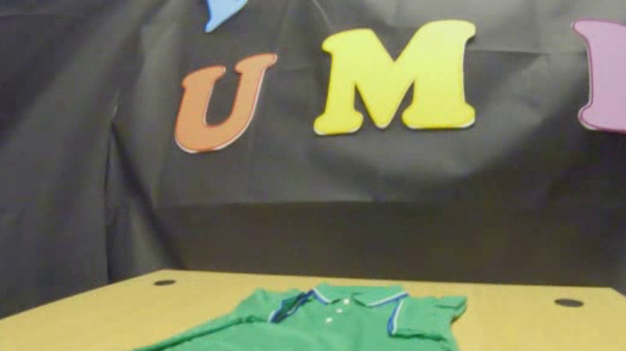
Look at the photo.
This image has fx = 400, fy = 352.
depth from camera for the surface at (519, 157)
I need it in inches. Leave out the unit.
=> 26
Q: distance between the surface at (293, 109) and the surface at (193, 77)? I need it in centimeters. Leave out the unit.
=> 42
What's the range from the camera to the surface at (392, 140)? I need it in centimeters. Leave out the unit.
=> 79
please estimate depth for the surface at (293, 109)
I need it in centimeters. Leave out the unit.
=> 92
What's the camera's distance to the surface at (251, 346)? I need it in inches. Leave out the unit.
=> 17
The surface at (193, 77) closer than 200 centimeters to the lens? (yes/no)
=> Yes.
